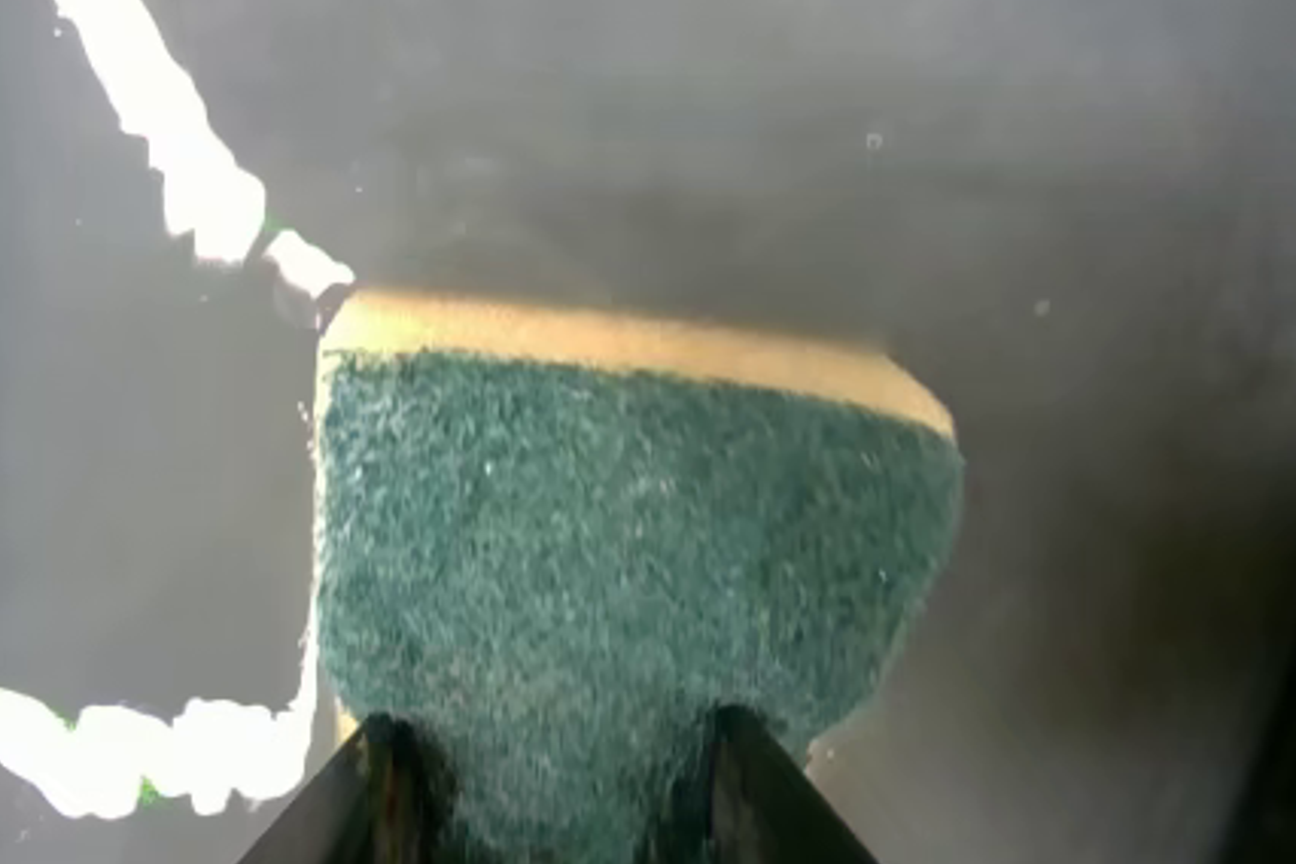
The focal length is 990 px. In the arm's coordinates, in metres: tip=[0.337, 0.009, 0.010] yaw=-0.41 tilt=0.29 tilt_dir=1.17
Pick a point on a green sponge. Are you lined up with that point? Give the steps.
Green sponge: at (640, 500)
Spot straight below the gripper: (554, 764)
Error right in the image ≈ 0.008 m
Error up in the image ≈ 0.026 m
Image right, in the arm's axes = (cos(yaw), sin(yaw)) = (cos(-0.41), sin(-0.41)) = (0.917, -0.399)
Image up, in the arm's axes = (-sin(yaw), cos(yaw)) = (0.399, 0.917)
Move = error right × image right + error up × image up = 0.008 × (0.917, -0.399) + 0.026 × (0.399, 0.917) = (0.018, 0.021) m
Goal = tip + move = (0.337, 0.009) + (0.018, 0.021) = (0.355, 0.030) m
Length of the move = √(0.018² + 0.021²) = 0.028 m
Lined up (within 0.02 m)? 0.028 ≥ 0.02, so no
